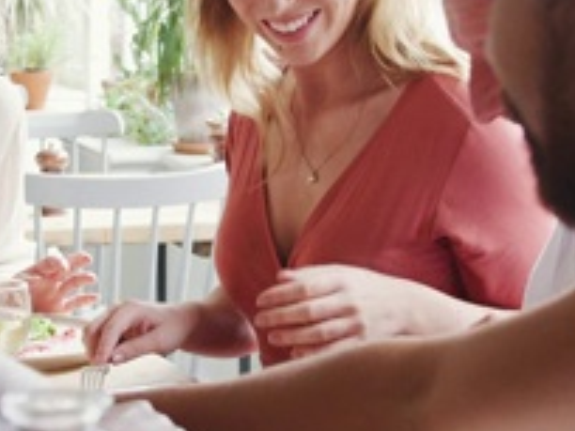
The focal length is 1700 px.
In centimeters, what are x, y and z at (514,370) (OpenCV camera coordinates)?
(19, 13, 140)

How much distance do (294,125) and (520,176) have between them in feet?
1.19

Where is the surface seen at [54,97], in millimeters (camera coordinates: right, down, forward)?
(-1150, -585, 8403)

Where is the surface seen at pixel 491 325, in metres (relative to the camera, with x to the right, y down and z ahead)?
(0.17, 0.09, 1.45)

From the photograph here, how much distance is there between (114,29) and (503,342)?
7008mm

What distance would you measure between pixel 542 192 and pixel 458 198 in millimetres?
1180

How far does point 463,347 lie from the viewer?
1.46 metres

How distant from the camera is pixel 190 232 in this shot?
383 cm

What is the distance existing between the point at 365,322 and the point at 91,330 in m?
0.41

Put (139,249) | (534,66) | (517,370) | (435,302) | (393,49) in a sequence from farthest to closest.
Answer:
(139,249), (393,49), (435,302), (517,370), (534,66)

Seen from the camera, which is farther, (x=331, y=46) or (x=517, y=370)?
(x=331, y=46)

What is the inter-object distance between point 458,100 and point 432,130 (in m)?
0.07

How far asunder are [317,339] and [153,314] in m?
0.41

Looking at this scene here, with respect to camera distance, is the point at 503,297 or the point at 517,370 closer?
the point at 517,370

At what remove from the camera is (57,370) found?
2.30 m

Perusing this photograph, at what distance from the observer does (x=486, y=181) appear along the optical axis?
2.33m

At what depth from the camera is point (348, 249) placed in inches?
92.4

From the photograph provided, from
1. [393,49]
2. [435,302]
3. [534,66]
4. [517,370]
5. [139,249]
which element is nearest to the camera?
[534,66]

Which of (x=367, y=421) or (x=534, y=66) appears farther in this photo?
(x=367, y=421)

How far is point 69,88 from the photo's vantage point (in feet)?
28.8

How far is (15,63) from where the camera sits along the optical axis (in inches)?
308

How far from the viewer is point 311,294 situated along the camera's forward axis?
1.94 m

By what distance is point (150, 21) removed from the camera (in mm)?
6151
